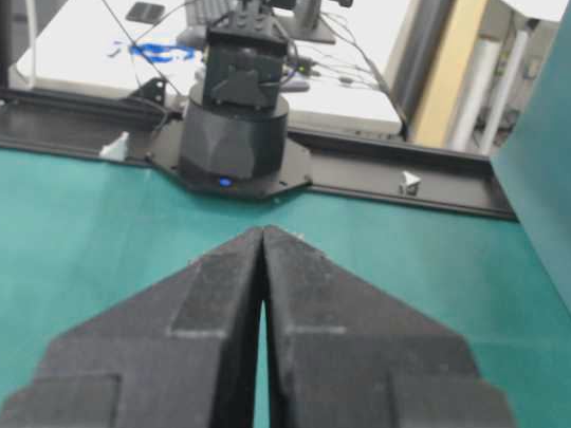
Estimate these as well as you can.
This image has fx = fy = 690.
1. At what distance from the camera does the spot at pixel (4, 96) appear? [mm] Just the number.
883
2. What distance separates the spot at pixel (196, 126) from the camera? [mm] Just the number.
766
3. What is the distance between the camera and the spot at pixel (222, 20)? [mm] Just the number.
751
4. In this image, which is closer: the spot at pixel (213, 110) or the spot at pixel (307, 81)?
spot at pixel (213, 110)
5. Camera-to-spot at pixel (243, 215) range? [mm] Just the number.
743
